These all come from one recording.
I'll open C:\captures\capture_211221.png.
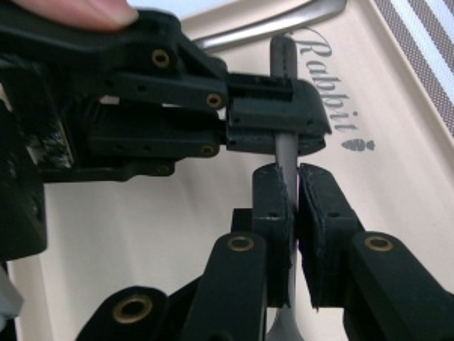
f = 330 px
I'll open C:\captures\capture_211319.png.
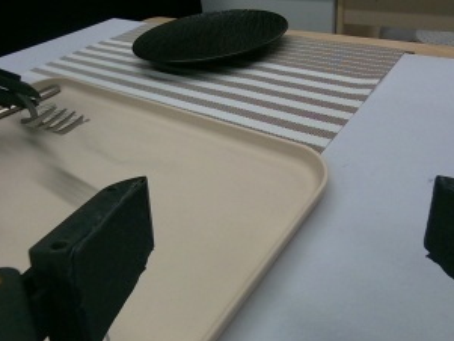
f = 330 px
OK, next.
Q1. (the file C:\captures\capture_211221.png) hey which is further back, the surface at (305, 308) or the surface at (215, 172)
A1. surface at (215, 172)

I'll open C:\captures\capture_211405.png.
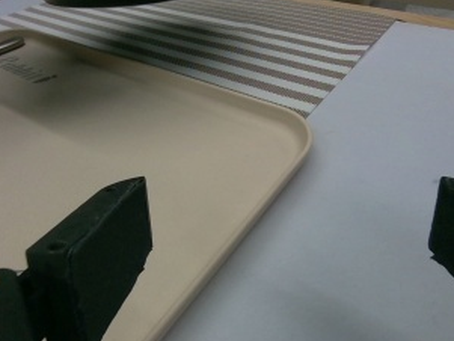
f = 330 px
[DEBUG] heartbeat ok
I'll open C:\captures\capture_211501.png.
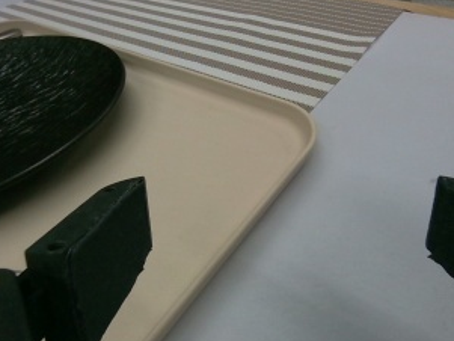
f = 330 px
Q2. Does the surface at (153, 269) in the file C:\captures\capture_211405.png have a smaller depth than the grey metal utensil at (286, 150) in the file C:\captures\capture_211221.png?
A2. No

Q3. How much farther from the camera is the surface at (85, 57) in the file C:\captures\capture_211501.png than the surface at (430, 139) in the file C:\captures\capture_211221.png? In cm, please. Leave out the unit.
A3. 8.4

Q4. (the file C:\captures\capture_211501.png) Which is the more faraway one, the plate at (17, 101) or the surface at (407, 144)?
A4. plate at (17, 101)

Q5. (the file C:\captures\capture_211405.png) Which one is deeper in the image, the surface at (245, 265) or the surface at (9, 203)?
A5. surface at (9, 203)

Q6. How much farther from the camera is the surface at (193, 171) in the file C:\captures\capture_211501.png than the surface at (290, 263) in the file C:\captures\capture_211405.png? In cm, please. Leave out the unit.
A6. 4.1

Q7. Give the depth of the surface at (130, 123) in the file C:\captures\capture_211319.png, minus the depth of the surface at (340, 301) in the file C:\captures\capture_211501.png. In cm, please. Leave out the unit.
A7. 18.9

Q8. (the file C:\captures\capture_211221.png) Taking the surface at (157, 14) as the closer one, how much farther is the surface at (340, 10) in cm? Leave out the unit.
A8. 11.4

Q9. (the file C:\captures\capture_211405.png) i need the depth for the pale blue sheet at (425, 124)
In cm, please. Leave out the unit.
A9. 21.2

